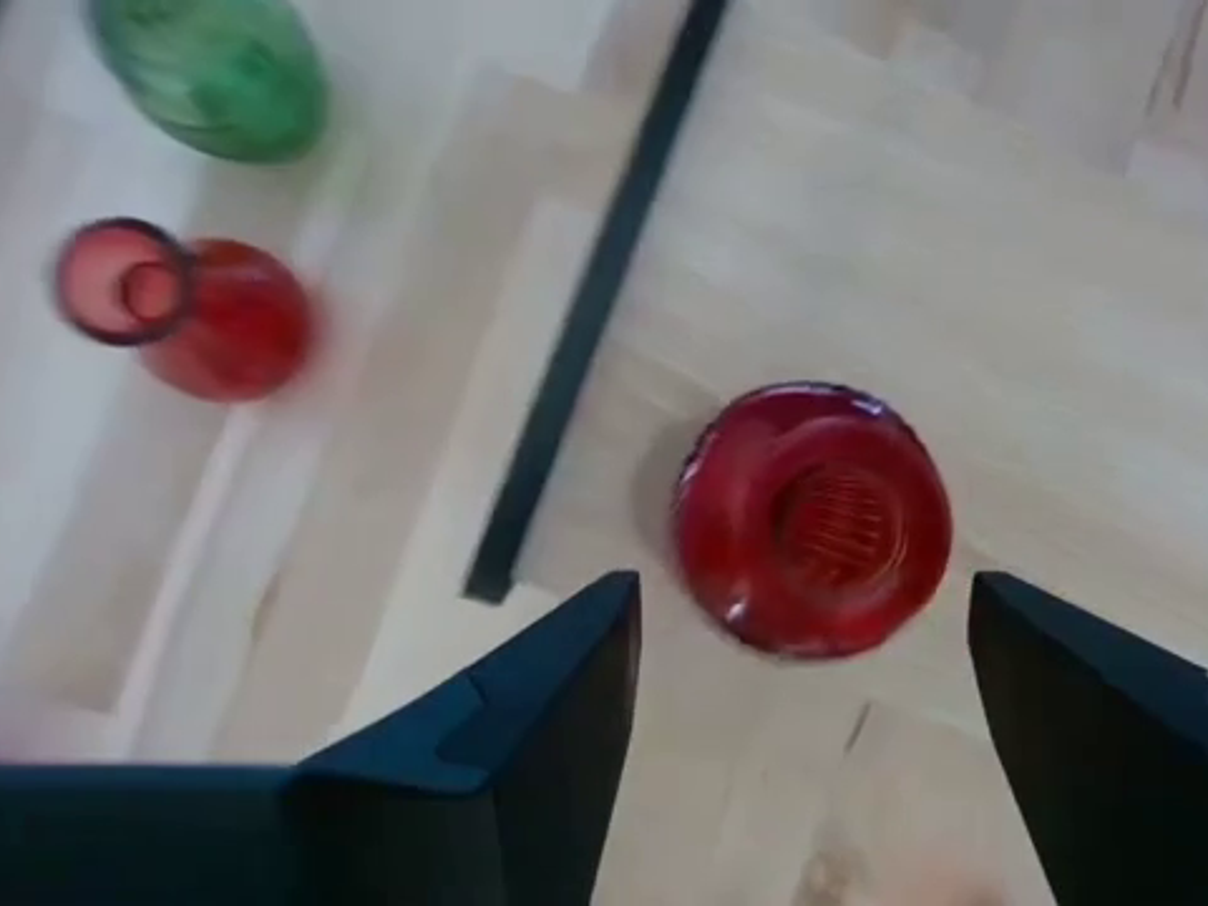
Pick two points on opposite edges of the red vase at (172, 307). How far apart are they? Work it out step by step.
True size ≈ 9.7 cm
Endpoints: (56, 279), (310, 342)
Apparent size = sqrt((310 - 56)^2 + (342 - 279)^2) = 262 px
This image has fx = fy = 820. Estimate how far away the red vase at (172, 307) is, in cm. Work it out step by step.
Depth = focal length * true size / apparent size = 820 * 9.7 / 262 = 30.4 cm
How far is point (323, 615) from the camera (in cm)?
37.4
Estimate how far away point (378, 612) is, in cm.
37.8
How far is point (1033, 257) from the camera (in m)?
0.27
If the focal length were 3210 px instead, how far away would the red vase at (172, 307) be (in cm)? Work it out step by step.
Depth = focal length * true size / apparent size = 3210 * 9.7 / 262 = 118.8 cm
